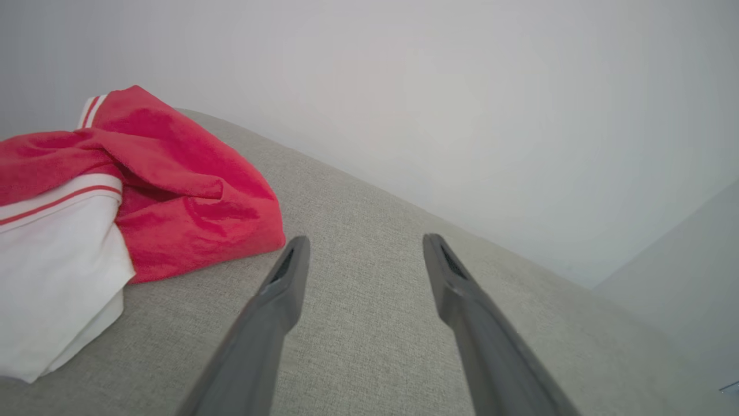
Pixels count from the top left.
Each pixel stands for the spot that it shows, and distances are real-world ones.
how far apart the spot at pixel 533,111 and the spot at pixel 62,201 -> 61.3 cm
Which has the larger distance to the camera, the spot at pixel 183,221 or the spot at pixel 533,111? -> the spot at pixel 533,111
Roughly how much farther back than the spot at pixel 62,201 is the spot at pixel 591,385? -> 10.7 cm
